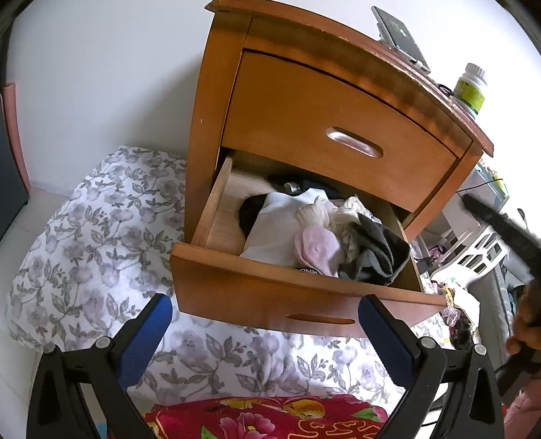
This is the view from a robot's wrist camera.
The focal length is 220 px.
Relative to the camera, point x=260, y=168 sits at a depth of 0.456 metres.
Seen from the camera, of point x=190, y=227 and point x=170, y=122 the further one is point x=170, y=122.
As far as I can tell, point x=369, y=233 is 0.301 metres from the camera.
The distance from the camera to point x=207, y=254 is 0.185 metres.
As far as I can tell, point x=230, y=93 is 0.248 metres from the camera.
As the crow flies, point x=260, y=168 to point x=369, y=233 is 0.260 metres.
Measured from the camera, point x=380, y=107 is 0.246 metres away.
